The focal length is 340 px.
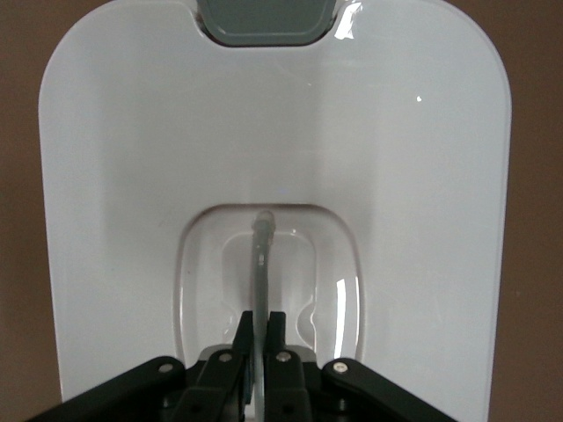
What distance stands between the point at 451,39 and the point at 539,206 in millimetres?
283

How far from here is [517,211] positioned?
0.352 meters

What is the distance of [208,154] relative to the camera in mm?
169

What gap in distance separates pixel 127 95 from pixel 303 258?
0.120 meters

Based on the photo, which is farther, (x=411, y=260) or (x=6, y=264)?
(x=6, y=264)

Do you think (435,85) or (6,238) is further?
(6,238)

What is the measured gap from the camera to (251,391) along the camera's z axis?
13.4 centimetres

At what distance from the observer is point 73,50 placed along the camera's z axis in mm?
163

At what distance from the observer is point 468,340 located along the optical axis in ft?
0.556

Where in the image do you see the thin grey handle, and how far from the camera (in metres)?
(260, 250), 0.157 metres

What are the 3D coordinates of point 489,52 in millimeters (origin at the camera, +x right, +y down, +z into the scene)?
(92, -73, 152)

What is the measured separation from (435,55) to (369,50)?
30 millimetres

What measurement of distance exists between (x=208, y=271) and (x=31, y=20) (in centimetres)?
35.7

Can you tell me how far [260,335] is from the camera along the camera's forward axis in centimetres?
14.5

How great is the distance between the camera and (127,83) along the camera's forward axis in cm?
16.7

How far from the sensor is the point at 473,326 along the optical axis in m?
0.169

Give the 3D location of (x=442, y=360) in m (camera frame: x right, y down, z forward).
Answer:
(0.080, 0.073, 0.171)

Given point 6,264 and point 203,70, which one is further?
point 6,264
